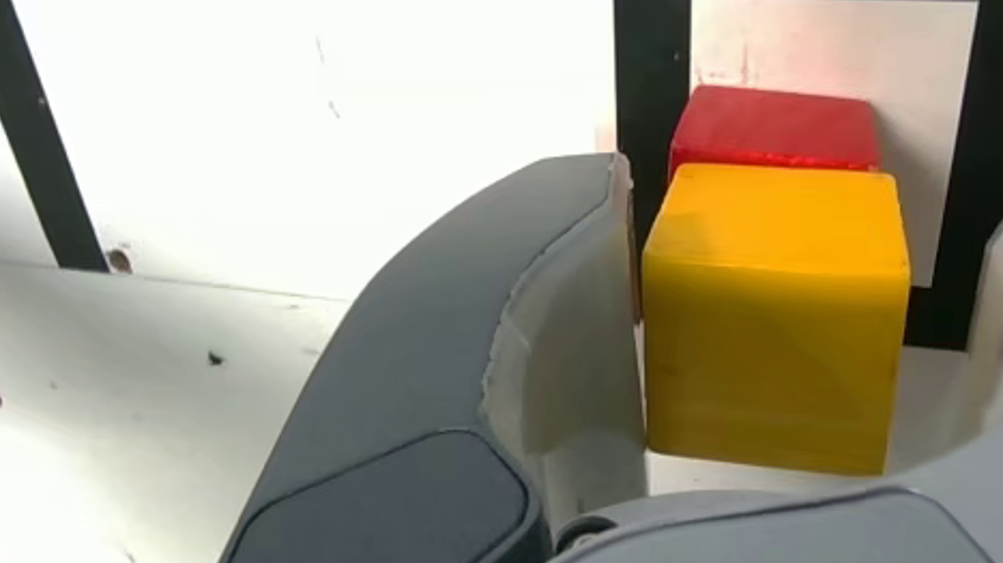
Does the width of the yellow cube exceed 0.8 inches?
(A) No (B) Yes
B
